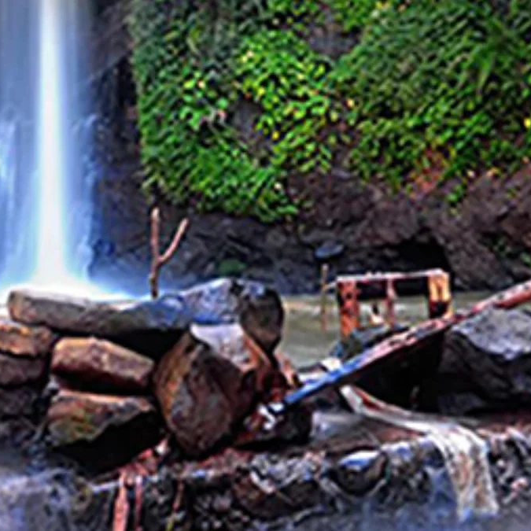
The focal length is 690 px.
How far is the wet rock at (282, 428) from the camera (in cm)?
311.3
